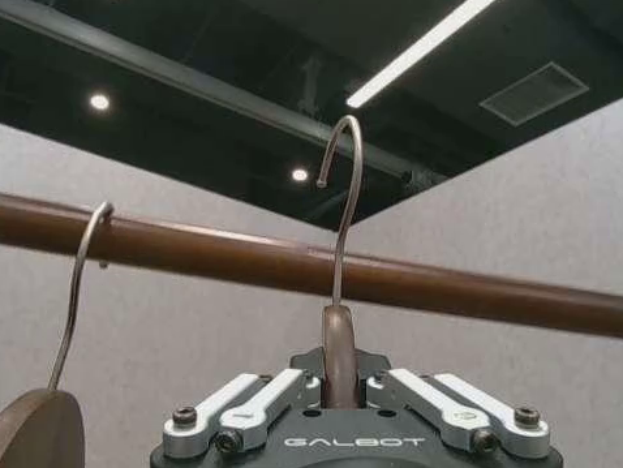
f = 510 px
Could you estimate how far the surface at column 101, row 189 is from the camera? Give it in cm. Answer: It's roughly 192.5 centimeters from the lens.
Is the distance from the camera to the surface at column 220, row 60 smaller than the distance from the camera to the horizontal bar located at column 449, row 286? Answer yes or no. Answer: No
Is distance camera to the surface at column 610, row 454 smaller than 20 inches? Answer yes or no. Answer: No
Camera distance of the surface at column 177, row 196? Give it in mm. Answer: Depth: 2053 millimeters.
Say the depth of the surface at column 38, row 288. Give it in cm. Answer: Approximately 171.5 centimeters.
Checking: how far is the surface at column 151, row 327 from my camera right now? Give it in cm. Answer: About 186.2 centimeters.
